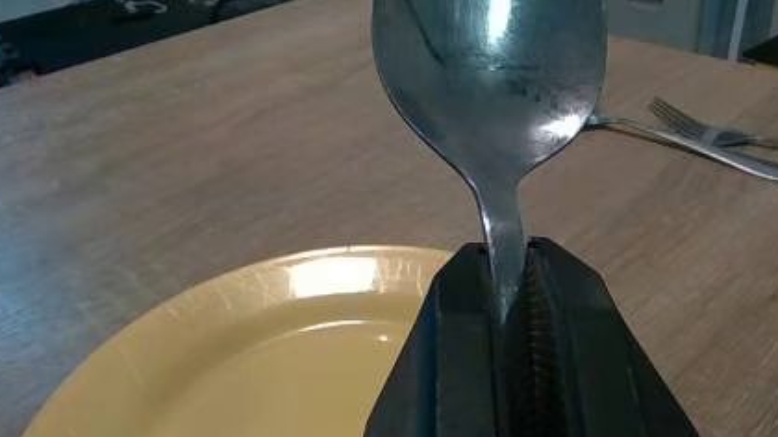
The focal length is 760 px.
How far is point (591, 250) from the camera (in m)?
0.340
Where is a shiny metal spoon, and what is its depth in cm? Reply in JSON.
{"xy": [488, 32], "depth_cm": 12.3}
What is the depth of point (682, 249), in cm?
33.7
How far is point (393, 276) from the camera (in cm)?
30.3
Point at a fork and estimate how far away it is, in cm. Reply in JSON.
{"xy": [686, 124], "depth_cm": 44.5}
